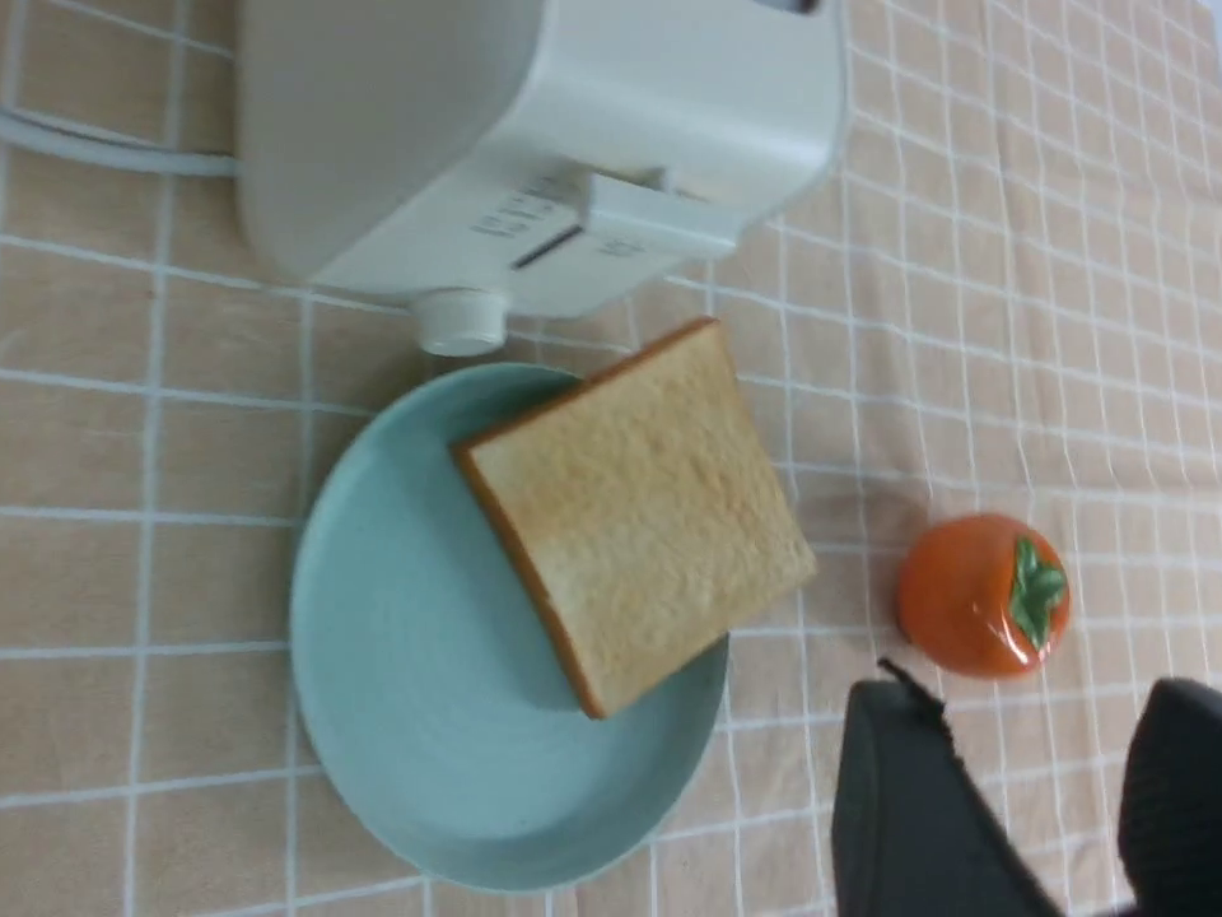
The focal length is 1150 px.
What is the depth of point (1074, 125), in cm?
80.1
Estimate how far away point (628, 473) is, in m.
0.423
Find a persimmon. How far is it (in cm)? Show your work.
Pixel: (983, 596)
Edges: (898, 596), (1069, 596)
Size in pixels = 1069 - 898 = 171 px
Physical size ≈ 7.7 cm
Distance from the camera = focal length · physical size / size in pixels = 1150 · 7.7 / 171 = 51.8 cm
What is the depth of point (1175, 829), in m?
0.109
